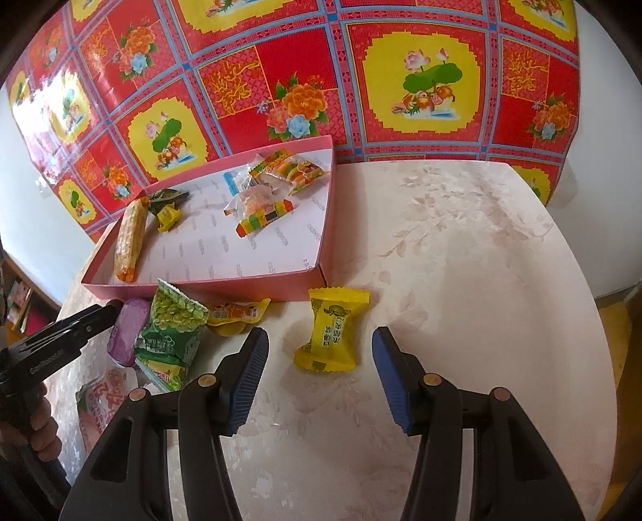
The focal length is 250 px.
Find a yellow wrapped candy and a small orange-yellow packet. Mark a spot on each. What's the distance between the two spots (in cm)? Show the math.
Yellow wrapped candy: at (330, 330), depth ≈ 11.8 cm
Small orange-yellow packet: at (237, 313), depth ≈ 13.6 cm
Difference across the image ≈ 5.4 cm
Depth difference = 13.6 - 11.8 = 1.8 cm
Straight-line distance = √(difference across the image² + depth difference²) = √(5.4² + 1.8²) = 5.7 cm
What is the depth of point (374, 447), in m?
0.093
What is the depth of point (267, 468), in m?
0.093
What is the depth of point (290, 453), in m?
0.097
